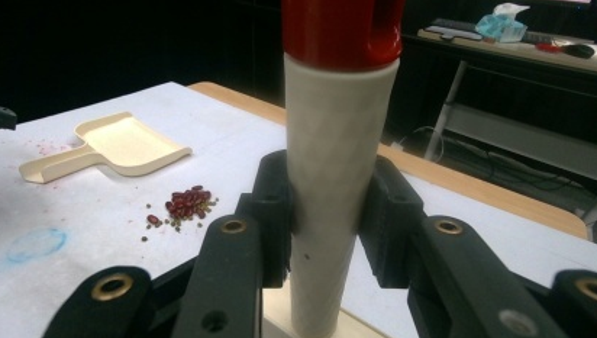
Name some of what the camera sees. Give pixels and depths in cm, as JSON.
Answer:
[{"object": "cream handle", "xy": [332, 184], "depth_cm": 7.8}]

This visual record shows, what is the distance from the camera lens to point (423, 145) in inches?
69.44

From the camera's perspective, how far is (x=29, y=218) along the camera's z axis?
345 millimetres

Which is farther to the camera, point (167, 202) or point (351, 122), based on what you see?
point (167, 202)

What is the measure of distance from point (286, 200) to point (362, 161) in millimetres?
21

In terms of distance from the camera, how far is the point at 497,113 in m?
1.527

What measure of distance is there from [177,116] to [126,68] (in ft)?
2.678

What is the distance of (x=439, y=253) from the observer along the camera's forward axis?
6.2cm

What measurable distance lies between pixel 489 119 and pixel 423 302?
1.714 meters

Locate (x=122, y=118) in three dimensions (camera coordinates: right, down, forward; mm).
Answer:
(-305, -88, 543)

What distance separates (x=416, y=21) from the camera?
1635 mm

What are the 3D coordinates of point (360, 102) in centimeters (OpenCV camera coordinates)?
(1.3, -1.4, 6.4)

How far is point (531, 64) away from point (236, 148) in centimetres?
94.1

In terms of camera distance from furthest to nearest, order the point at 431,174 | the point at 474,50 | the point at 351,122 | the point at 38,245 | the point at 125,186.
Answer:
the point at 474,50 → the point at 431,174 → the point at 125,186 → the point at 38,245 → the point at 351,122

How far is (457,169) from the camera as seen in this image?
1.785m

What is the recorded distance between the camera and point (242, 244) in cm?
6.5

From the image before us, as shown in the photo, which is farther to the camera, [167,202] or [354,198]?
[167,202]

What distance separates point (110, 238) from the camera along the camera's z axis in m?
0.331
